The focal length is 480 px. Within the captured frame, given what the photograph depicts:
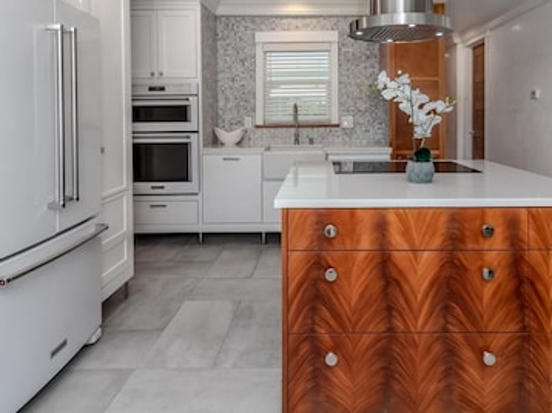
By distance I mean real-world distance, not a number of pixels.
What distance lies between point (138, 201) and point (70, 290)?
7.45 ft

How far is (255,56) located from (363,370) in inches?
155

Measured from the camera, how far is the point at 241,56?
503 centimetres

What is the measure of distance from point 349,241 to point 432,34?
1.49 metres

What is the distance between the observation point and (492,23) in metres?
5.32

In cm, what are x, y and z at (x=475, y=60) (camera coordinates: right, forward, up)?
(281, 636, 205)

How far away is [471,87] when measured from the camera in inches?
258

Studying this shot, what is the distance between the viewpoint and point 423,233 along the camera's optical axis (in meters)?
1.75

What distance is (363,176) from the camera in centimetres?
237

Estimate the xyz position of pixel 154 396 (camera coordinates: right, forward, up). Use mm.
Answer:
(-512, 2195, -797)

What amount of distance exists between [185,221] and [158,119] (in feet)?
3.23

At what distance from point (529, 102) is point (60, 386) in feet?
15.1

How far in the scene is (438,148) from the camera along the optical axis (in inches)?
189

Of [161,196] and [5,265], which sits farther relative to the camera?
[161,196]

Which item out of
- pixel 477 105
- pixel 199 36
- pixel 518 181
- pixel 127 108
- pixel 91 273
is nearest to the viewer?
pixel 518 181

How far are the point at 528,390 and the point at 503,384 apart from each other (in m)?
0.09

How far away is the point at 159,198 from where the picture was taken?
178 inches

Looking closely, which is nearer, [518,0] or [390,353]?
[390,353]

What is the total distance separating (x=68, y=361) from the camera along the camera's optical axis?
2404mm

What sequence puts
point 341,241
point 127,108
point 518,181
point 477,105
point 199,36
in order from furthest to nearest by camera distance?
1. point 477,105
2. point 199,36
3. point 127,108
4. point 518,181
5. point 341,241

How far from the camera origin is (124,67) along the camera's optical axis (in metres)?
3.04

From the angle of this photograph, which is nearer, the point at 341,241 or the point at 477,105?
the point at 341,241

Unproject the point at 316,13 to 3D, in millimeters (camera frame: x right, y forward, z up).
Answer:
(439, 4819, 2065)
